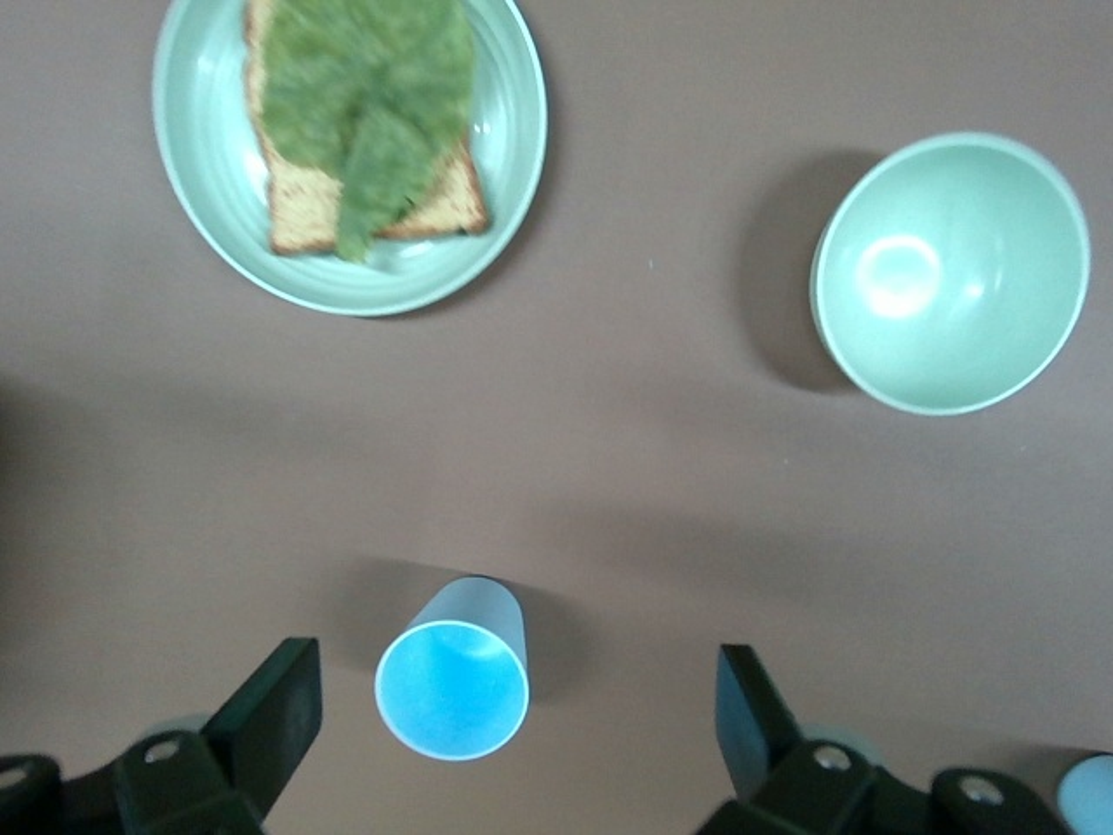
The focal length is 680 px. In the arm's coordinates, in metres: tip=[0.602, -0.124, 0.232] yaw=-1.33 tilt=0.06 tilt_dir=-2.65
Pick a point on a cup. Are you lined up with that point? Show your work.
Cup: at (449, 677)
Where the gripper would land: (538, 470)
Gap right in the picture ≈ -0.056 m
Gap up in the picture ≈ -0.117 m
Picture right, in the arm's axes = (cos(yaw), sin(yaw)) = (cos(-1.33), sin(-1.33)) = (0.238, -0.971)
Picture up, in the arm's axes = (-sin(yaw), cos(yaw)) = (0.971, 0.238)
Move = gap right · picture right + gap up · picture up = -0.056 · (0.238, -0.971) + (-0.117) · (0.971, 0.238) = (-0.127, 0.027) m
New position = tip + move = (0.602, -0.124) + (-0.127, 0.027) = (0.475, -0.097) m
Distance to move = √((-0.127)² + 0.027²) = 0.130 m
Lined up (within 0.02 m)? 0.130 ≥ 0.02, so no
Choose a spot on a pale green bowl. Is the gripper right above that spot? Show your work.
Pale green bowl: at (952, 265)
Where the gripper would land: (538, 470)
Gap right in the picture ≈ 0.233 m
Gap up in the picture ≈ 0.113 m
Picture right, in the arm's axes = (cos(yaw), sin(yaw)) = (cos(-1.33), sin(-1.33)) = (0.238, -0.971)
Picture up, in the arm's axes = (-sin(yaw), cos(yaw)) = (0.971, 0.238)
Move = gap right · picture right + gap up · picture up = 0.233 · (0.238, -0.971) + 0.113 · (0.971, 0.238) = (0.165, -0.199) m
New position = tip + move = (0.602, -0.124) + (0.165, -0.199) = (0.767, -0.323) m
Distance to move = √(0.165² + (-0.199)²) = 0.259 m
Lined up (within 0.02 m)? 0.259 ≥ 0.02, so no
